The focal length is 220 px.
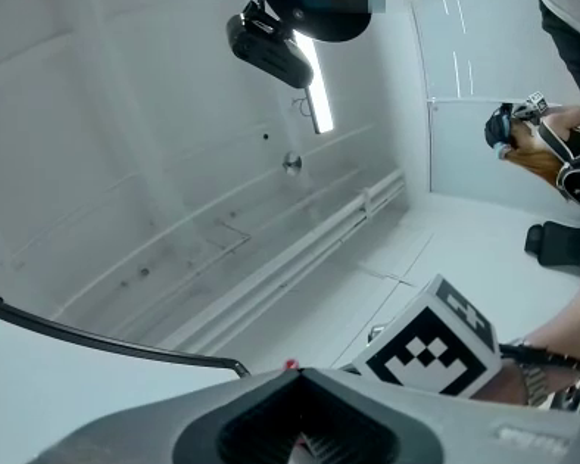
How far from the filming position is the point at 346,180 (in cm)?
295.1

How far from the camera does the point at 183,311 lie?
2.200m

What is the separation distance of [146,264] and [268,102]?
2182mm

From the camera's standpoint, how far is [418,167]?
96.64 inches

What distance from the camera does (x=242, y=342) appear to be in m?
1.798

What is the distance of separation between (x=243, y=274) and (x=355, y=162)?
215.0 cm

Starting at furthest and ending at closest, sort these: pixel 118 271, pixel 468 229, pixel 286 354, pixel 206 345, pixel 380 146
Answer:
1. pixel 380 146
2. pixel 468 229
3. pixel 118 271
4. pixel 286 354
5. pixel 206 345

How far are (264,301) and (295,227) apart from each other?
4.665ft

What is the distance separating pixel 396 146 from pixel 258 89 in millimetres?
1742

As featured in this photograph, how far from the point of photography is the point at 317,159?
282.8 centimetres

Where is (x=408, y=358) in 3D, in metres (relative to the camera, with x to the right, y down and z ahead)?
(0.072, 0.075, 0.112)

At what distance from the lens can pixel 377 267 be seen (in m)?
2.109

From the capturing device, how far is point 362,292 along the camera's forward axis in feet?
6.187

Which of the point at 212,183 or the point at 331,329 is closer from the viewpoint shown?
the point at 331,329

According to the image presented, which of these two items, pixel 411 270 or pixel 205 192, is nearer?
pixel 411 270

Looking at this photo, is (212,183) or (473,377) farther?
(212,183)

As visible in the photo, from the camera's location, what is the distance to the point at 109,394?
0.109 metres

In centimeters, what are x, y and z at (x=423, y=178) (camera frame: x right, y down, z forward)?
(161.7, -67.8, 248.3)

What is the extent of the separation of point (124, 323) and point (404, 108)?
339.5 centimetres

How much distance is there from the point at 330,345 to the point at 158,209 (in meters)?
1.930

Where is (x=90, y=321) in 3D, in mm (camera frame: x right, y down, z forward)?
(-1963, 824, 1642)

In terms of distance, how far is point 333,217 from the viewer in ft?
6.376

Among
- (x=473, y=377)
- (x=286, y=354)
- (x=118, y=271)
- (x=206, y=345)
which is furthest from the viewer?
(x=118, y=271)
